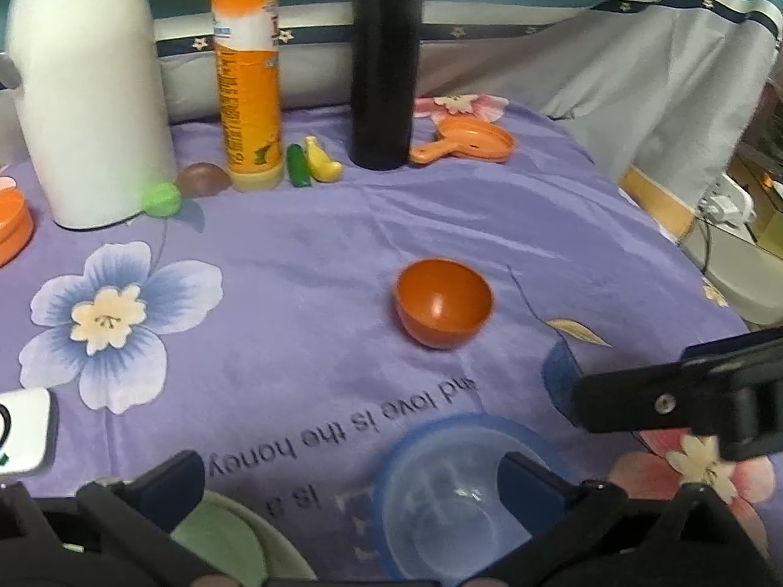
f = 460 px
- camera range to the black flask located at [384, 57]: 36.5 cm
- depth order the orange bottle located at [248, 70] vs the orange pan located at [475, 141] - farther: The orange pan
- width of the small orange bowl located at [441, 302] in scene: 6.6 cm
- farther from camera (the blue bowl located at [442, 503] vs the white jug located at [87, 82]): The white jug
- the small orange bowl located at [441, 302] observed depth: 31.9 cm
